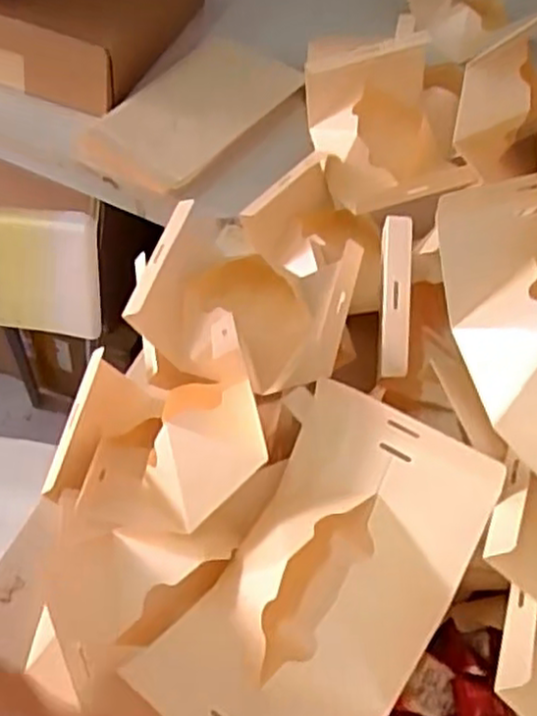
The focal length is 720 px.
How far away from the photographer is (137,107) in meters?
0.79

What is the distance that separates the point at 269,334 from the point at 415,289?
13.1cm

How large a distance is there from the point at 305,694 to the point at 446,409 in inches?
9.60

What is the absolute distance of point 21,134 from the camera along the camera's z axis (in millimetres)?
777

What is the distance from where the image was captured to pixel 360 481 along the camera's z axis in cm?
46.4

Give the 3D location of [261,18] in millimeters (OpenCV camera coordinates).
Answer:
(-11, -508, 1054)

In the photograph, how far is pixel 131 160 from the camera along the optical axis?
75.5 cm

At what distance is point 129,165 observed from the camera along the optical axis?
749mm

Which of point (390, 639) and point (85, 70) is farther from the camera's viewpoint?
point (85, 70)

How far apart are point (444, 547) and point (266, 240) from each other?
379 millimetres

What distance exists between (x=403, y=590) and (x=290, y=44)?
0.90m

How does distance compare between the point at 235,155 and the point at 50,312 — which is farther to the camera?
the point at 235,155

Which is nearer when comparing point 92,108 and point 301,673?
point 301,673

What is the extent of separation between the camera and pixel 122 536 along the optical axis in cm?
47.8

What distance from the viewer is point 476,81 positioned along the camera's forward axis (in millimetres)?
668

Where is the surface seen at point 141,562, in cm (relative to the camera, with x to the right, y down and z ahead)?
(-8.3, 13.3, 47.0)

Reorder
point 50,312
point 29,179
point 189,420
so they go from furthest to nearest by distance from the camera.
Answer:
point 29,179, point 50,312, point 189,420

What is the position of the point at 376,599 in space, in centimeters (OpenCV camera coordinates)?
(6.3, 14.2, 43.7)

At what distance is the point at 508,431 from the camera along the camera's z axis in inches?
17.85

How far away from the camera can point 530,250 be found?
48.4cm

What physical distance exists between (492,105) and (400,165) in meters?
0.10

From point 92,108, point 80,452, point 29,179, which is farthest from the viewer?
point 29,179

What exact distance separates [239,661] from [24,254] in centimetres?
44.4
